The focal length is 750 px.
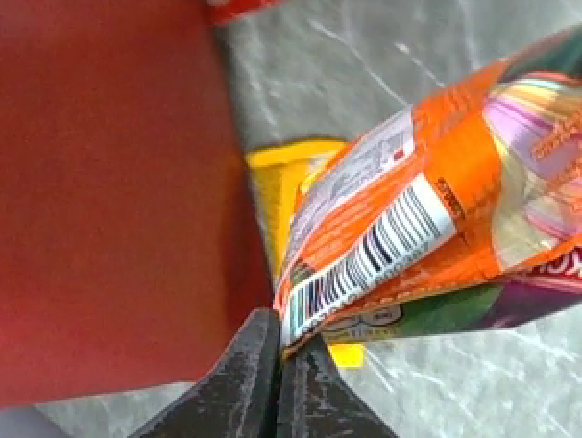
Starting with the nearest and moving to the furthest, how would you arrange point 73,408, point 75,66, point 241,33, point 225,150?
point 75,66 < point 225,150 < point 241,33 < point 73,408

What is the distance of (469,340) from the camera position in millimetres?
421

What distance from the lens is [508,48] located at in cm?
38.2

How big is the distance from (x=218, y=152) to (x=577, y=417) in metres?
0.24

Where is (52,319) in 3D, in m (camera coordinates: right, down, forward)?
(-0.093, 0.040, 0.298)

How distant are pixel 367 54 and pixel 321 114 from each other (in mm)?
46

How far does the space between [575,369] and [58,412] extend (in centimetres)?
44.0

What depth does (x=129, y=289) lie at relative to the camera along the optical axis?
333mm

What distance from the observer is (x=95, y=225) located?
1.009ft

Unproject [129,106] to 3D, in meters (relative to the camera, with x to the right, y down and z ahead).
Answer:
(-0.072, -0.050, 0.343)

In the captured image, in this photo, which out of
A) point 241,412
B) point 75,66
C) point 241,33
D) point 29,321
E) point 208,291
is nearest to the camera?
point 241,412

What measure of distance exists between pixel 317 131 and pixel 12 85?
8.40 inches

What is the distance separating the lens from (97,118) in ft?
1.04

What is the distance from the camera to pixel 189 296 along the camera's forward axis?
37.4 centimetres

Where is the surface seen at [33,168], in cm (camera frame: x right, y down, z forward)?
(-9.3, -1.8, 27.6)

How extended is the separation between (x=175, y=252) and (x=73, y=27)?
0.11 meters

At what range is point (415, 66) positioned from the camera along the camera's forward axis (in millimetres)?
412

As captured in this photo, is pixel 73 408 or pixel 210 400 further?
pixel 73 408

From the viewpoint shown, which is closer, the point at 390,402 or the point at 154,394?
the point at 390,402

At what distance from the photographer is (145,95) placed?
35.8cm

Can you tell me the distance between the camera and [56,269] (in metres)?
0.29

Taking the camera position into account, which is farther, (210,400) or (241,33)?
(241,33)

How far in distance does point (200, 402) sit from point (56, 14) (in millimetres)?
258
